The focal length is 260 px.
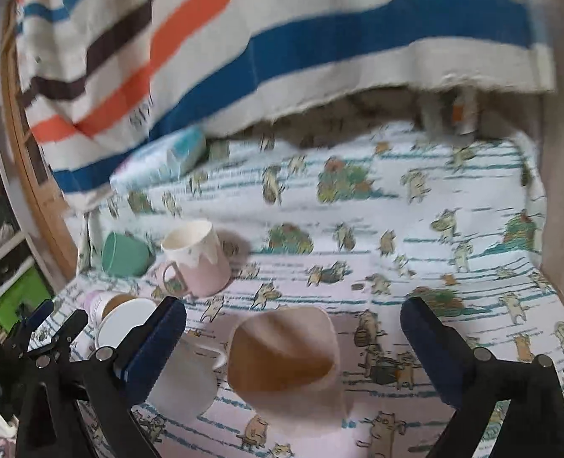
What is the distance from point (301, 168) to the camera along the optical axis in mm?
342

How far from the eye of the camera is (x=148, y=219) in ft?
1.56

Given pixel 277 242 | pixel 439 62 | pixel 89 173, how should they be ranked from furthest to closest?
1. pixel 89 173
2. pixel 277 242
3. pixel 439 62

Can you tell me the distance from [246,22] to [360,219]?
12.20 inches

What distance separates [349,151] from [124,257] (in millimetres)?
459

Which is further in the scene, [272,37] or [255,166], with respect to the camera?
[255,166]

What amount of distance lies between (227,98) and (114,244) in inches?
13.74

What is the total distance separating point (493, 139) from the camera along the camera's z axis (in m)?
0.25

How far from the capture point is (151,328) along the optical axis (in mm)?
84

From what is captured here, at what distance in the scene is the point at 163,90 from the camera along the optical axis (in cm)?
39.8

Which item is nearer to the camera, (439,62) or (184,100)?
(439,62)

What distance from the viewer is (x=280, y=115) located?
29.1 centimetres

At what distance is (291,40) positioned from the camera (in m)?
0.24

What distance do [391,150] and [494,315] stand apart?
243 mm

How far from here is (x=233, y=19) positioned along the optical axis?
25.9cm

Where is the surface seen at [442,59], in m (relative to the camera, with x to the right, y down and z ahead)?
(0.155, -0.165, 0.175)

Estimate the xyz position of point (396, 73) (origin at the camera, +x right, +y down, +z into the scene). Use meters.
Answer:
(0.143, -0.197, 0.262)

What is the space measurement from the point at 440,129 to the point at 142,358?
359 millimetres

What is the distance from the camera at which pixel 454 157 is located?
27.4 cm

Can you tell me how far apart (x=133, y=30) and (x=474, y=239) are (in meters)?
0.72

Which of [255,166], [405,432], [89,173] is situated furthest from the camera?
[89,173]

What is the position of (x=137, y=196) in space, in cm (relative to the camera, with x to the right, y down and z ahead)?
(-29.0, -6.3, 45.8)

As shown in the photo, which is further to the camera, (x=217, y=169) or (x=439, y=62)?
(x=217, y=169)
